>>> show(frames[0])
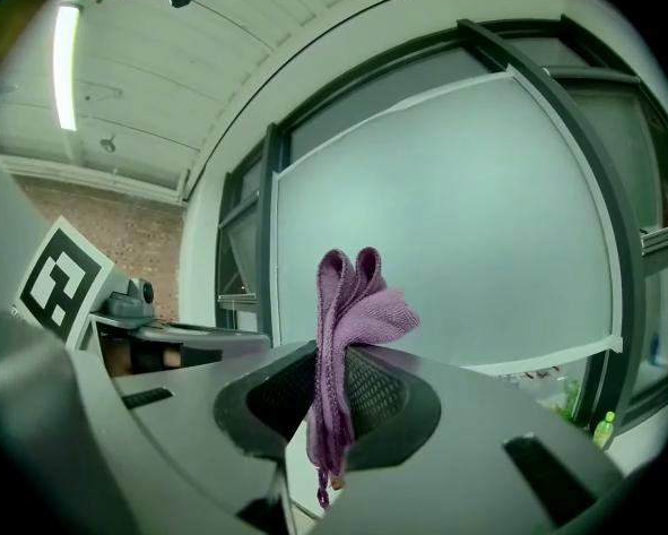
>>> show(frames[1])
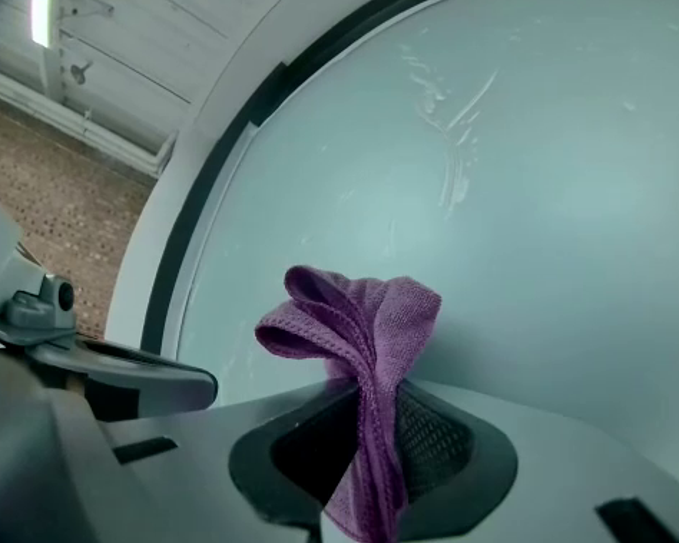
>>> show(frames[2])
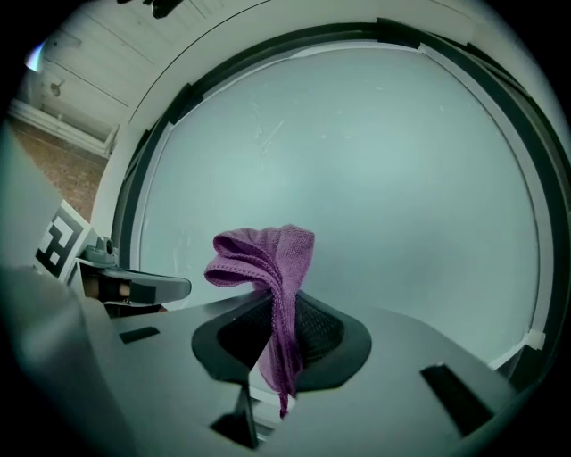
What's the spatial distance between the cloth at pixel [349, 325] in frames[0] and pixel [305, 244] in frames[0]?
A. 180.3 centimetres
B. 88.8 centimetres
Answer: B
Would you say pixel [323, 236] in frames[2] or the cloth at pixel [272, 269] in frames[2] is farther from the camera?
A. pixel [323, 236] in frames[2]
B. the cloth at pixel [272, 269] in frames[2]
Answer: A
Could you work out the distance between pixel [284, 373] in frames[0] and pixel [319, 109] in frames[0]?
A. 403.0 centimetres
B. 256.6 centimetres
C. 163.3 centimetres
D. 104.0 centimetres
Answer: C
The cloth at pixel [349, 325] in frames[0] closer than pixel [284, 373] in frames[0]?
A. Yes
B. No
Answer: B
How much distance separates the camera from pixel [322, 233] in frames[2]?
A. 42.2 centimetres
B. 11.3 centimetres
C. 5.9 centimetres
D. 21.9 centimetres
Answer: D
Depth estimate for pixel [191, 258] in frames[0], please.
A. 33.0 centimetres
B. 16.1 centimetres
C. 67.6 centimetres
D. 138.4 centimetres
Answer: D
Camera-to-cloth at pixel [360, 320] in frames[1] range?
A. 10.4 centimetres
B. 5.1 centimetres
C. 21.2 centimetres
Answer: A
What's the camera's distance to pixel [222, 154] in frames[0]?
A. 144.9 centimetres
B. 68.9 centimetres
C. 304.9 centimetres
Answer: A
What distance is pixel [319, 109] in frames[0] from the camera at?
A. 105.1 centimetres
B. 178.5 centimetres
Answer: A
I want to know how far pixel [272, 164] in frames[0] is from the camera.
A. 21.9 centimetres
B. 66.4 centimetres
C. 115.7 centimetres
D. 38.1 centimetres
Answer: C
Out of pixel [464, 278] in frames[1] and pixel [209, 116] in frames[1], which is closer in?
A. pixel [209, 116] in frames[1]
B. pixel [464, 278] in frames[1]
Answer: B
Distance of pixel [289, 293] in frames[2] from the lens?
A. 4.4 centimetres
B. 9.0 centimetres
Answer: B
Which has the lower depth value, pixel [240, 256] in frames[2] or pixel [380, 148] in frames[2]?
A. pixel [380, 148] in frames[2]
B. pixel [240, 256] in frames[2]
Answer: B
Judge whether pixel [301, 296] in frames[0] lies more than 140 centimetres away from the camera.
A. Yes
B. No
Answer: B
